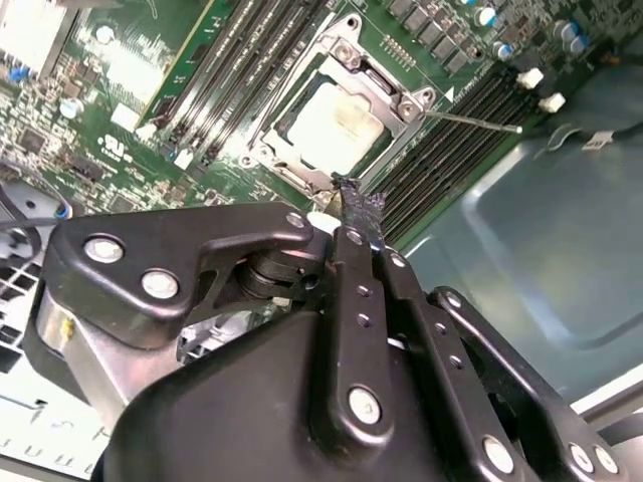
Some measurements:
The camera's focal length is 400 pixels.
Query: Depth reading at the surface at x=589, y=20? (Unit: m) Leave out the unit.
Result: 0.202
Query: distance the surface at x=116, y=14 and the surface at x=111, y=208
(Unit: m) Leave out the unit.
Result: 0.112
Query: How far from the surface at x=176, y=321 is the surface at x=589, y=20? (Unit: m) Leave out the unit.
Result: 0.245
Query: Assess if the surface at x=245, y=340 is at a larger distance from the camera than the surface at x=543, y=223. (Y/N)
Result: N
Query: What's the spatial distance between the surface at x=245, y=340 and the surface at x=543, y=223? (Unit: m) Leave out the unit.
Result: 0.176
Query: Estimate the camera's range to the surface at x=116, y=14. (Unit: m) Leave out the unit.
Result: 0.194
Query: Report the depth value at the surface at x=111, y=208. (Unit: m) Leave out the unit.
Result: 0.251
